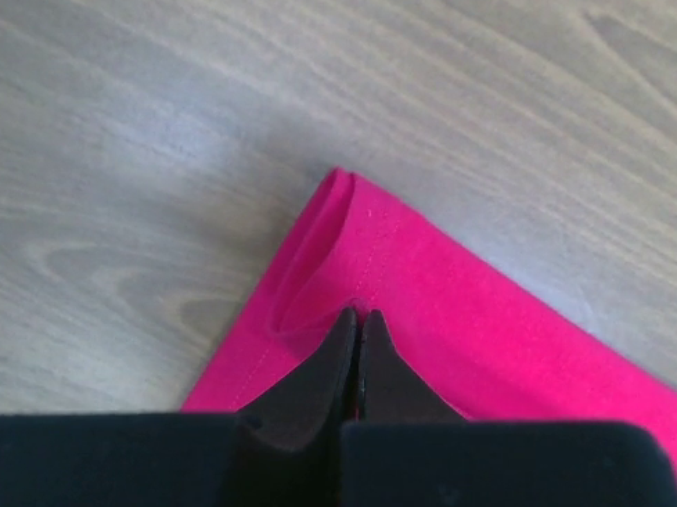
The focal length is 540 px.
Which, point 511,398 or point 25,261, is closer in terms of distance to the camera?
point 25,261

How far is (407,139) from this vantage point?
7.86 inches

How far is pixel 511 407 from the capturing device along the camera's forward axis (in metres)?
0.218

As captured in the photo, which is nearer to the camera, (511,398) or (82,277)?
(82,277)

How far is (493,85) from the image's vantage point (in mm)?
202

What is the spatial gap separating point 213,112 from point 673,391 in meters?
0.224

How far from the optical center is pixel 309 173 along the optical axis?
0.195 m

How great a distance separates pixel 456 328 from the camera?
0.684 feet

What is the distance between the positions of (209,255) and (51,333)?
0.187ft

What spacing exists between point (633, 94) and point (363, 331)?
0.542 feet

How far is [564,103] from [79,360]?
0.202 metres

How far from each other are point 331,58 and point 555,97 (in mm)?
90

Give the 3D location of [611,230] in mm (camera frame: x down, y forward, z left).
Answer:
(-10, 218, -114)

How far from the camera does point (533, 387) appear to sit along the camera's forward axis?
0.217 metres

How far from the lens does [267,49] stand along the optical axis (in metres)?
0.188

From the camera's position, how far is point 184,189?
189 millimetres

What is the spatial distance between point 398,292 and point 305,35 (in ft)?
0.320

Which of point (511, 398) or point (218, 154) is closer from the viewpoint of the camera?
point (218, 154)

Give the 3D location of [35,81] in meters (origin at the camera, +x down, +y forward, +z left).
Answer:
(-0.054, 0.178, 0.095)

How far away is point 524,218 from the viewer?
21.1 cm

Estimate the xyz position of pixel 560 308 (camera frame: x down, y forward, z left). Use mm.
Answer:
(23, 218, -92)
